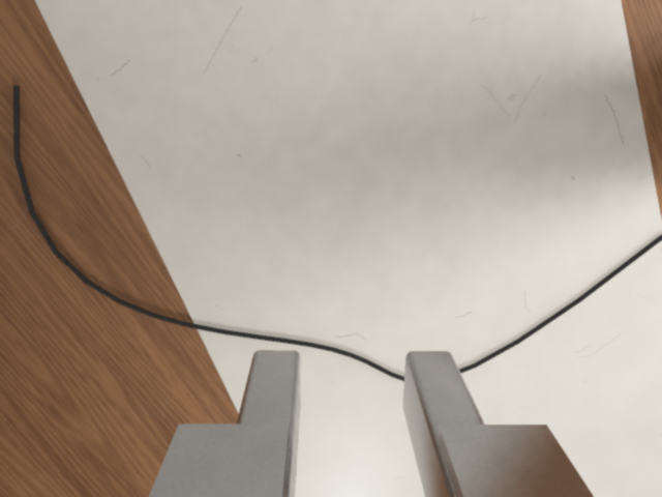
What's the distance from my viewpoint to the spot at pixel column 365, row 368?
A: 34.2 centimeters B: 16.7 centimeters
A
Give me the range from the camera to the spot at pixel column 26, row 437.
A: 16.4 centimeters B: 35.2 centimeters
B
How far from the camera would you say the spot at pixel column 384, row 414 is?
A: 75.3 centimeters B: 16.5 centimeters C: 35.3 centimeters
C
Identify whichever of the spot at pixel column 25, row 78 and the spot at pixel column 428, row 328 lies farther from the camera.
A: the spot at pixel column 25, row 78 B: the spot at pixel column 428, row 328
B
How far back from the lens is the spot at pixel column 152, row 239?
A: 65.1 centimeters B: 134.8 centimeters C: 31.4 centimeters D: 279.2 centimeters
C
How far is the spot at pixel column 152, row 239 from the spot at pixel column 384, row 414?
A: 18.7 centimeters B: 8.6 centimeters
A
